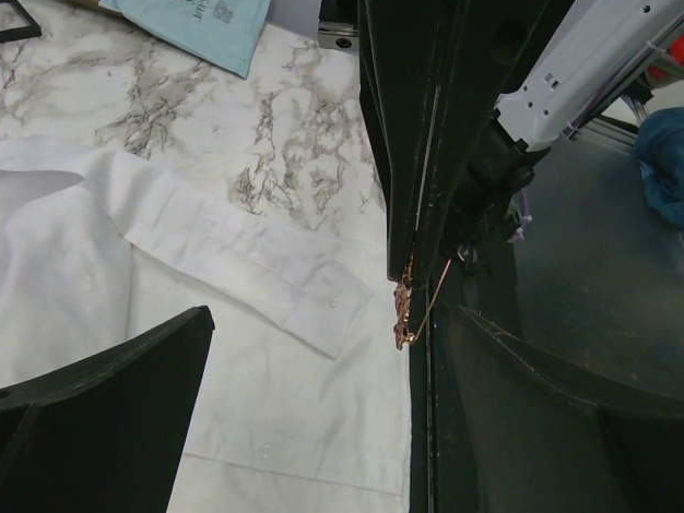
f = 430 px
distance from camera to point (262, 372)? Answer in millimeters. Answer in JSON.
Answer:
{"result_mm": 393}
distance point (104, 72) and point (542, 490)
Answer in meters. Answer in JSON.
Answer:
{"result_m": 0.595}
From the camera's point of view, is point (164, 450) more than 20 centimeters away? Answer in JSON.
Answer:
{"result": false}
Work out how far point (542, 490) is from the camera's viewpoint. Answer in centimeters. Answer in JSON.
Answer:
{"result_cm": 7.8}
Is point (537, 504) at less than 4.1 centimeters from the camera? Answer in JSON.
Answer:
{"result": false}
